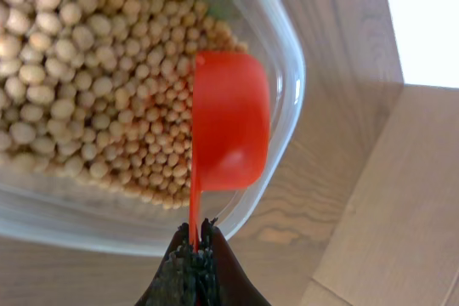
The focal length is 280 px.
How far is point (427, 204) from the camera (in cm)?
45.0
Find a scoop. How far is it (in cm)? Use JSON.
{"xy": [231, 118], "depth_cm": 9.7}
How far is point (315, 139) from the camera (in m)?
0.35
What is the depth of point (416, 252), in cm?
44.3
